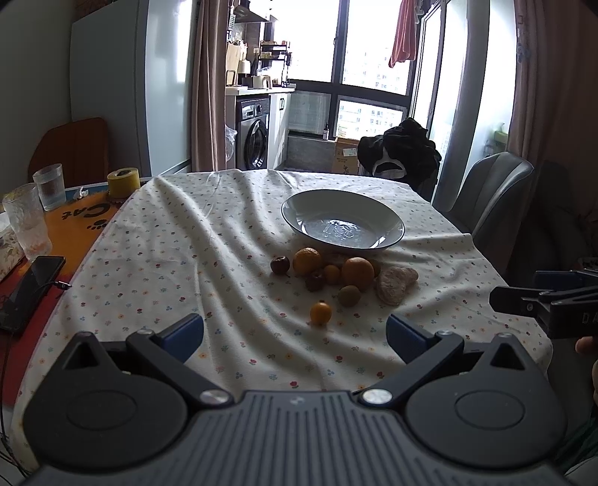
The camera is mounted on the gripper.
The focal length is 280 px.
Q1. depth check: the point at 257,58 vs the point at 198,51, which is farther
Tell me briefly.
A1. Looks like the point at 257,58.

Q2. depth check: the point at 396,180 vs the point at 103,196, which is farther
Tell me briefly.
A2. Looks like the point at 396,180.

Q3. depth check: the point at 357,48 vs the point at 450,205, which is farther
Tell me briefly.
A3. Looks like the point at 357,48.

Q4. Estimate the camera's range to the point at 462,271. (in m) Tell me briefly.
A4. It's 0.41 metres away.

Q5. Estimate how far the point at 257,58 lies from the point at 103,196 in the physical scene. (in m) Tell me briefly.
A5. About 2.71 metres apart.

